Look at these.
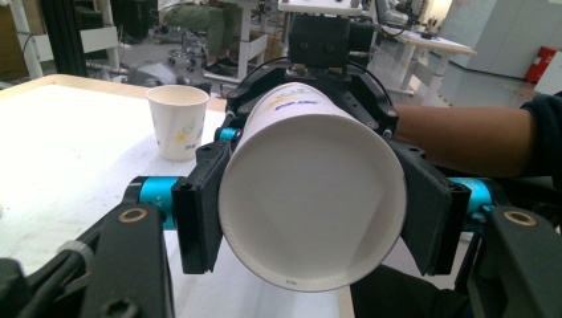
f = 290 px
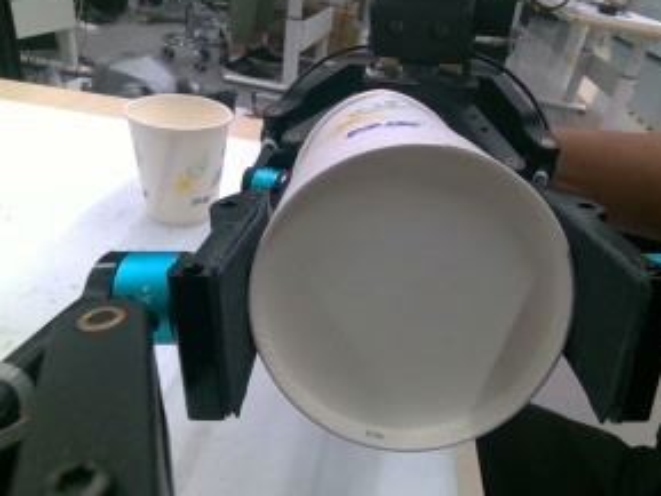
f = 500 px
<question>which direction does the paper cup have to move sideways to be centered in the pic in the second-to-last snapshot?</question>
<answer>right</answer>
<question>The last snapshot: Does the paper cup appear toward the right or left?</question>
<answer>left</answer>
